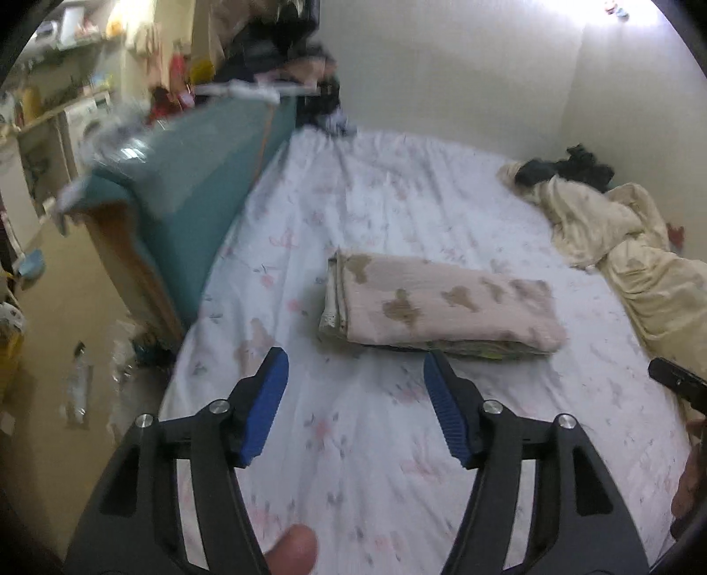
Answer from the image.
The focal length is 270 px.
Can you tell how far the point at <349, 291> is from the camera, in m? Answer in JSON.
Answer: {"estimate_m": 0.298}
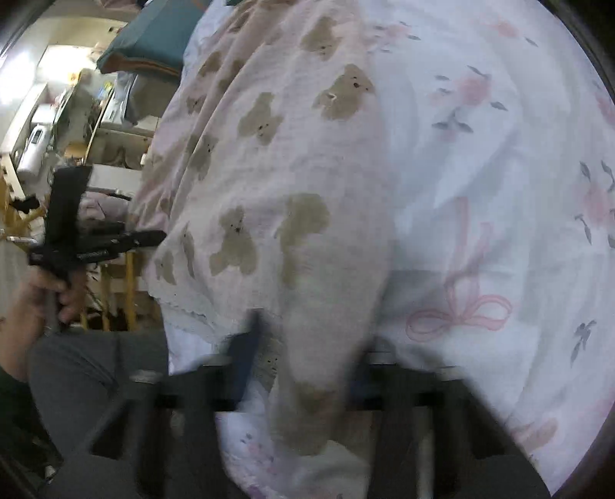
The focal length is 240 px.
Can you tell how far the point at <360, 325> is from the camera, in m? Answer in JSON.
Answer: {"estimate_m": 0.109}
